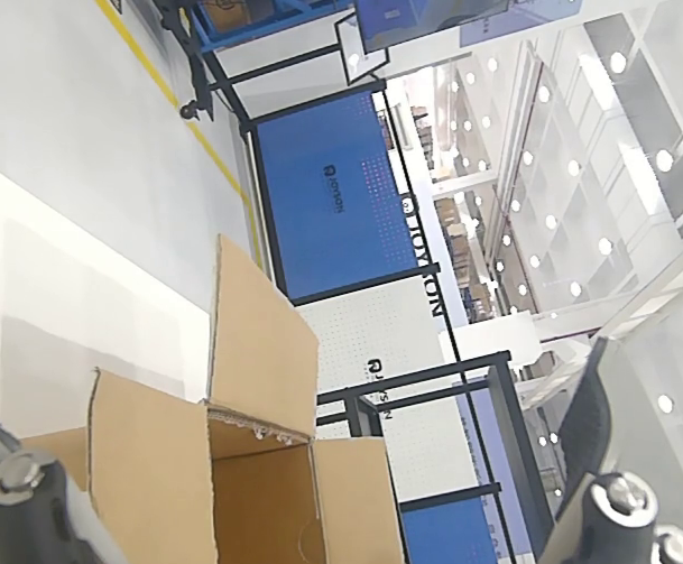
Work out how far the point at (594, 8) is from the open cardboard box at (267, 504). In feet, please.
14.0 ft.
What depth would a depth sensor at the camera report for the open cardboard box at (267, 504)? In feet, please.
1.8 ft.
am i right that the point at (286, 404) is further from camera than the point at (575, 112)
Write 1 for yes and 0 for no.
0
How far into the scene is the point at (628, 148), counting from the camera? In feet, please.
16.6 ft.
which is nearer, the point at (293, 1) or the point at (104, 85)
The point at (104, 85).
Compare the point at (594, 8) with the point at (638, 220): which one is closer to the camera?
The point at (594, 8).
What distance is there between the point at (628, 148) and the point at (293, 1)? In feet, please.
11.7 ft.
